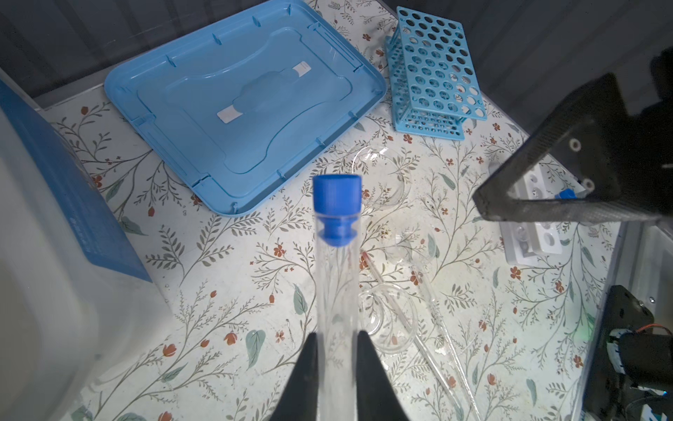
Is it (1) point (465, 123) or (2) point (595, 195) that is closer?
(2) point (595, 195)

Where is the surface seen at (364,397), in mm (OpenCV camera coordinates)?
(8, 47, 64)

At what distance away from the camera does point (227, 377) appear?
0.234 m

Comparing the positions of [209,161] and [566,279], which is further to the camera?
[566,279]

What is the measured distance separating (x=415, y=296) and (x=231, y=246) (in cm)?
23.5

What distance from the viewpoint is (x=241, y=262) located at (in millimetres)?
272

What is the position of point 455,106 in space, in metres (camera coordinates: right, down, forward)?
(0.179, -0.146, 0.355)

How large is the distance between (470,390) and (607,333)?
0.244 metres

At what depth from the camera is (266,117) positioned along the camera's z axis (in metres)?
0.334

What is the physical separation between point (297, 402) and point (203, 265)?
243 millimetres

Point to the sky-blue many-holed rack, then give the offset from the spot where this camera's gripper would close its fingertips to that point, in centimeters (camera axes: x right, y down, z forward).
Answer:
[433,69], offset (15.2, -25.7, 27.6)

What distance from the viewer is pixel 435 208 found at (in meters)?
0.356

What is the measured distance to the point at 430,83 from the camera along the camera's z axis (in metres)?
0.367

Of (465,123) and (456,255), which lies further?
(465,123)

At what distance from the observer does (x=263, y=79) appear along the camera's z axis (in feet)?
1.163

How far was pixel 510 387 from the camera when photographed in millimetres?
294

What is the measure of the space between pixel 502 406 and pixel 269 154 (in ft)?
1.348

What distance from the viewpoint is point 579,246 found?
0.396 m

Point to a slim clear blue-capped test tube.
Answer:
(337,277)

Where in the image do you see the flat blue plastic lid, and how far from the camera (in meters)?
(233,91), 0.336 meters
